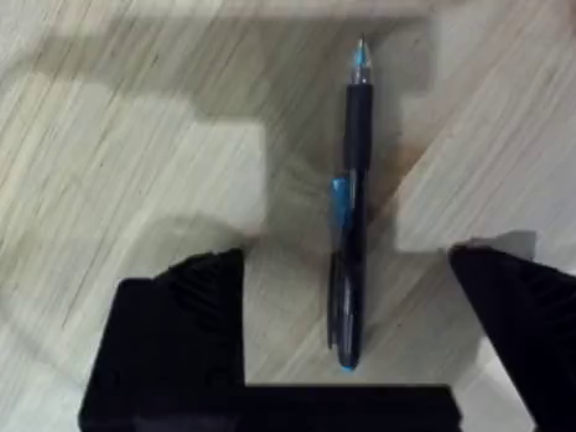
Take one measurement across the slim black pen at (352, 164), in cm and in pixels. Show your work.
Physical span: about 14.3 cm
Edge pixels: (342, 365), (359, 42)
Span in pixels = sqrt((359 - 342)^2 + (365 - 42)^2) = 323 px
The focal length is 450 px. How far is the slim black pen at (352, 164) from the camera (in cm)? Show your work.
Distance = focal length * physical span / span in pixels = 450 * 14.3 / 323 = 19.9 cm
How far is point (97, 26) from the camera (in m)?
0.18
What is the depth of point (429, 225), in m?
0.20
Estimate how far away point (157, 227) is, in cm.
20.5
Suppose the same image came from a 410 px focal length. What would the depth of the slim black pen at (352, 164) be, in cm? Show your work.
Distance = focal length * physical span / span in pixels = 410 * 14.3 / 323 = 18.2 cm
